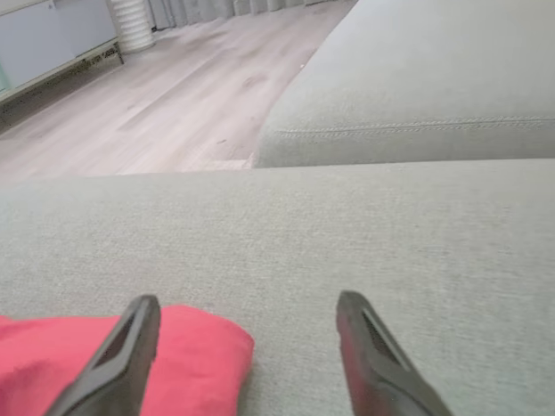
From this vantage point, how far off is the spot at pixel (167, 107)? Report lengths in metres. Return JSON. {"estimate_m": 2.044}
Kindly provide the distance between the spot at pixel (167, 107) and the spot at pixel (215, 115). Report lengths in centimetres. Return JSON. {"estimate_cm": 35.4}
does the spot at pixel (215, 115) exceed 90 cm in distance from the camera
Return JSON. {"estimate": true}
